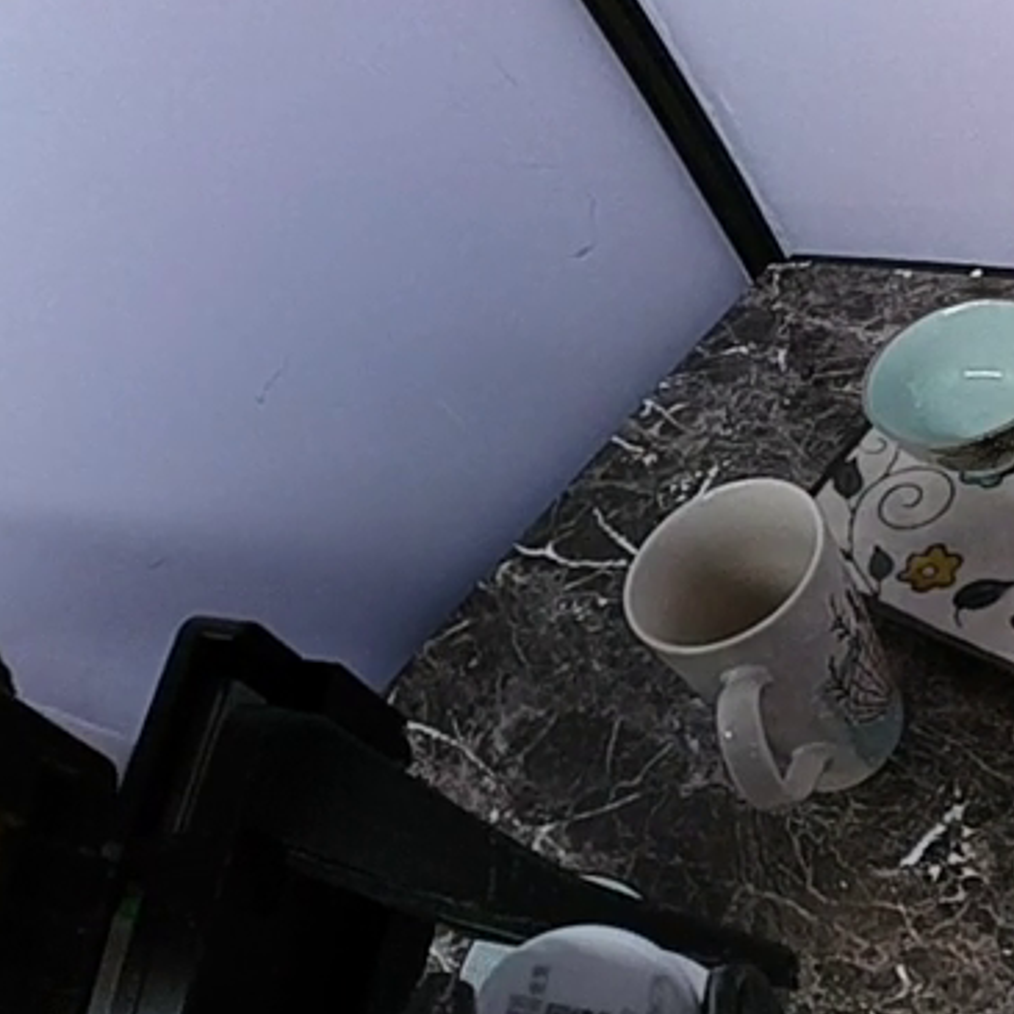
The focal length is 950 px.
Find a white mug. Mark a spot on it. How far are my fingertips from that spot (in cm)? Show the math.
Where the fingertips would meet: pixel (589, 1013), depth ≈ 9.4 cm
White mug: pixel (738, 591), depth ≈ 42.8 cm
Forward = object depth - fingertip depth = 42.8 - 9.4 = 33.4 cm
Right of the fingertips ≈ 6.9 cm
Down from the fingertips ≈ -2.5 cm
Total distance = √(forward² + right² + down²) = √(33.4² + 6.9² + (-2.5)²) = 34.2 cm
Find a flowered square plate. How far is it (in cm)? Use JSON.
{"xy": [1009, 563], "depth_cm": 45.9}
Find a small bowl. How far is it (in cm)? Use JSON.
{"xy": [965, 389], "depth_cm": 51.3}
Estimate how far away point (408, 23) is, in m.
0.640
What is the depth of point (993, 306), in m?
0.502
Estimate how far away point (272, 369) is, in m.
0.649
